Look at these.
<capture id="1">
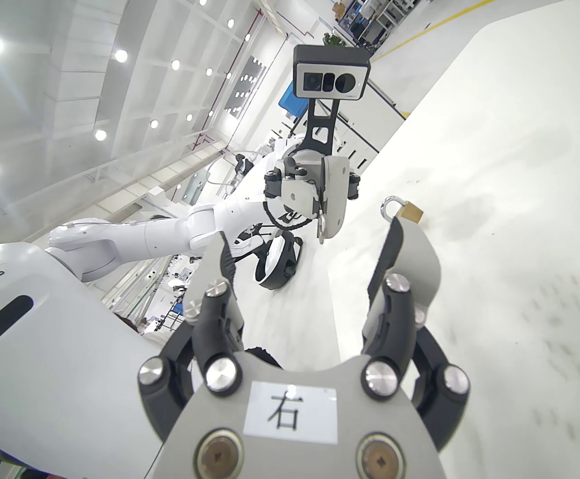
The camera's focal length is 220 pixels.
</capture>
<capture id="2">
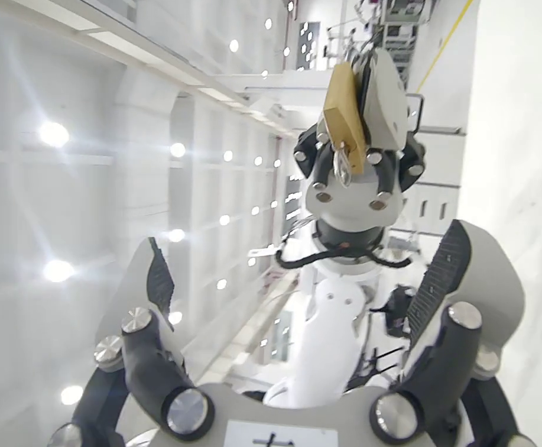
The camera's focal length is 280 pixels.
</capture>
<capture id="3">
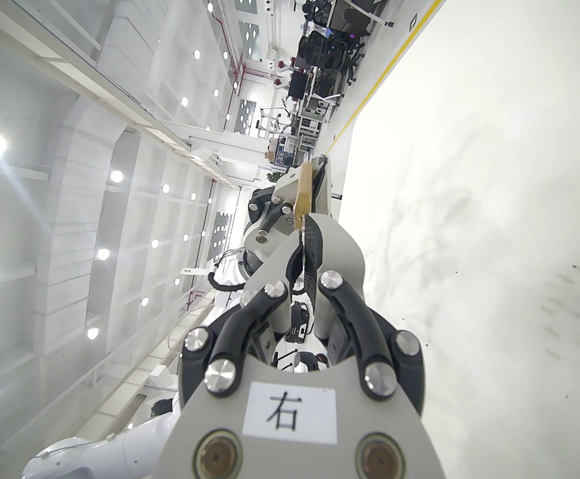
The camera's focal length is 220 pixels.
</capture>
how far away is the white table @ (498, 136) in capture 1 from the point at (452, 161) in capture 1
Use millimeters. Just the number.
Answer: 61
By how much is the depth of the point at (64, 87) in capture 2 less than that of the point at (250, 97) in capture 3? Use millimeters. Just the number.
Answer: 2752
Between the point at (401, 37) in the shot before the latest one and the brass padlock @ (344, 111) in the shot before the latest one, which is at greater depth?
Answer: point at (401, 37) in the shot before the latest one
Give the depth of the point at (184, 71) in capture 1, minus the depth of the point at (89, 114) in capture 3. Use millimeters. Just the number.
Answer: 1347
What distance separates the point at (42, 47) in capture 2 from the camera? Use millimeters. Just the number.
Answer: 2869
